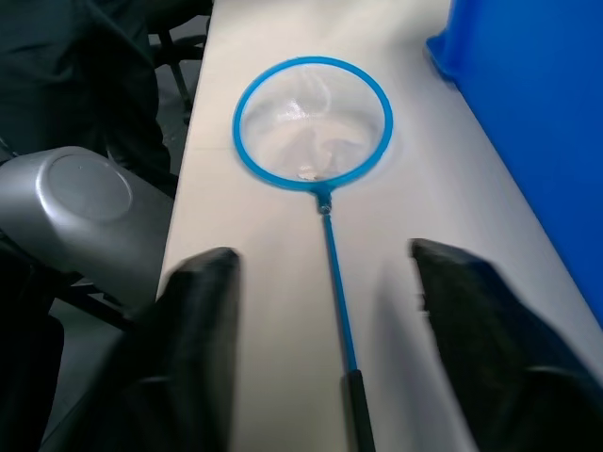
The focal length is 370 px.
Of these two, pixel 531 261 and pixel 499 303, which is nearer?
pixel 499 303

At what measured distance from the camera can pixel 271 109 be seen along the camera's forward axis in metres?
0.180

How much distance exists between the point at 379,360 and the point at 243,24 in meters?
0.233

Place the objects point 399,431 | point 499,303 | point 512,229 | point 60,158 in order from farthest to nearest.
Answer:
point 60,158 → point 512,229 → point 399,431 → point 499,303

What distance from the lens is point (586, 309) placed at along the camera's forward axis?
12.2 cm

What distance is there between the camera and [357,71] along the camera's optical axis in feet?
0.590

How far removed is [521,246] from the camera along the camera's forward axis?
0.138 metres

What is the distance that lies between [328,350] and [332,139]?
0.323 feet

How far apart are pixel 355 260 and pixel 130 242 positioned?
0.719 ft

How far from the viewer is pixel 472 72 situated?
18.1 cm

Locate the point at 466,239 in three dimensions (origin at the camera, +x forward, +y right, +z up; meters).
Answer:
(0.141, 0.063, -0.007)

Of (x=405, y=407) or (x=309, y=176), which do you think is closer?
(x=405, y=407)

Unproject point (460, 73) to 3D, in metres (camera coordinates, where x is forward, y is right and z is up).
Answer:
(0.193, 0.083, 0.078)

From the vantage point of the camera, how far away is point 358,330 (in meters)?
0.122

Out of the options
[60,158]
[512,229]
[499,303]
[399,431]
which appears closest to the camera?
[499,303]

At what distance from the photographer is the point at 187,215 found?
0.508 ft

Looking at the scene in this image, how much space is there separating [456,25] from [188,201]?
0.153 metres

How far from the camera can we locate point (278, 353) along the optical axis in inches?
4.72

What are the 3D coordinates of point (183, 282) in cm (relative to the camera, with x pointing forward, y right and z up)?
(7.4, -2.4, -1.2)

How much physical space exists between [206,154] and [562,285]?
156 millimetres

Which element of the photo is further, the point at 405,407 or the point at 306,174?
the point at 306,174

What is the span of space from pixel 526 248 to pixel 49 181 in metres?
0.288

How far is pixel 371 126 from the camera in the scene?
0.174 m
